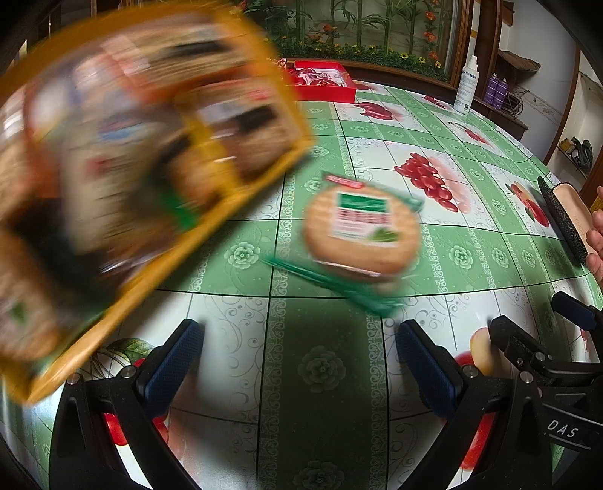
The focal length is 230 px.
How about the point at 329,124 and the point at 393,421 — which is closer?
the point at 393,421

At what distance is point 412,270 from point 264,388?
11.1 cm

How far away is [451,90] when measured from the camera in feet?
2.83

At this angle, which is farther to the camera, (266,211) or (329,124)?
(329,124)

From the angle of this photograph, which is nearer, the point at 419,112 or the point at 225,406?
the point at 225,406

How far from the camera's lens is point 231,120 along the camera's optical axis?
0.422 feet

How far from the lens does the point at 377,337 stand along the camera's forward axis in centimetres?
11.1

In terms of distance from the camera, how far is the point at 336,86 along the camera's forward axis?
13.16 inches

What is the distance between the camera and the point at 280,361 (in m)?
0.10

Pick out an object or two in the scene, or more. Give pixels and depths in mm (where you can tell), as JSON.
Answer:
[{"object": "red tray", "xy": [320, 81], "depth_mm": 337}, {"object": "yellow box", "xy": [125, 181]}, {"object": "dark brush", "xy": [561, 218]}]

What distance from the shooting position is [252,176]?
0.471 feet

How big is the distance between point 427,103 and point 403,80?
2.644 ft

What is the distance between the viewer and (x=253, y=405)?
3.57 inches

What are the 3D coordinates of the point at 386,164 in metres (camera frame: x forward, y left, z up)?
(0.207, -0.086, 0.088)

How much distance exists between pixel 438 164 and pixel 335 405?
0.836 feet

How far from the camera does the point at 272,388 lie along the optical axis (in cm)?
9.6

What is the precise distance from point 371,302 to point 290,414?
7.3 centimetres

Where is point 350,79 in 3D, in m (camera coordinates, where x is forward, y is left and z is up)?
(0.352, -0.100, 0.340)
